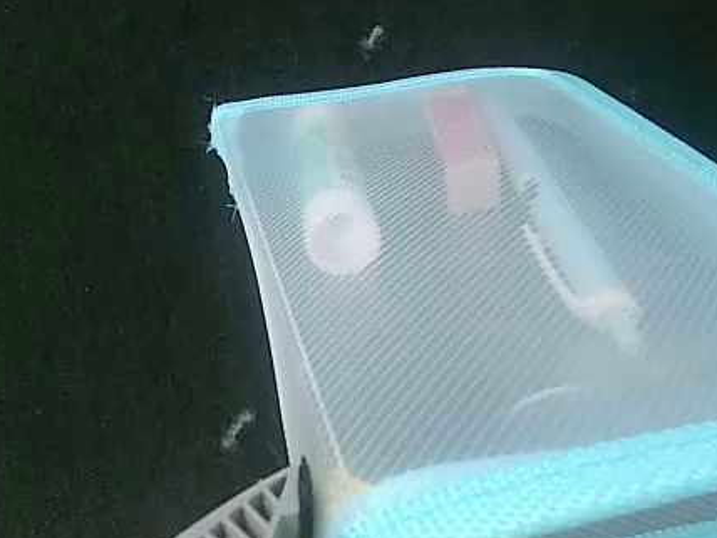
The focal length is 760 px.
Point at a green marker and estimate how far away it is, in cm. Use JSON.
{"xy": [334, 220], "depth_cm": 22.6}
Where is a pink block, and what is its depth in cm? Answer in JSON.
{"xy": [459, 153], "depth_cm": 25.4}
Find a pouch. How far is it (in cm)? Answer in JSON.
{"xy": [541, 320], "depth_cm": 20.0}
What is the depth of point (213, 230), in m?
0.281
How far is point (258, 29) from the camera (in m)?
0.287
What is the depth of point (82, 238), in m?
0.280
